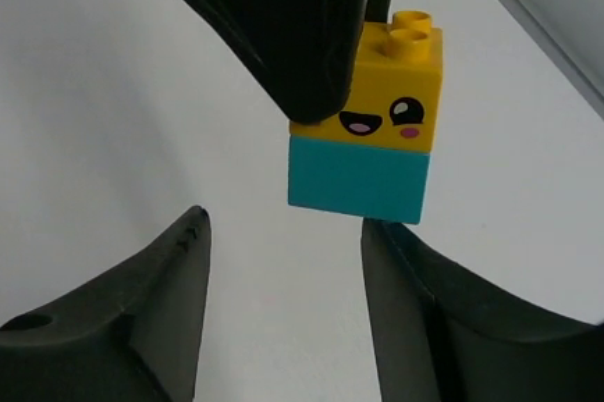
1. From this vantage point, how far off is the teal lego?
94 millimetres
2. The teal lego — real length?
24 millimetres
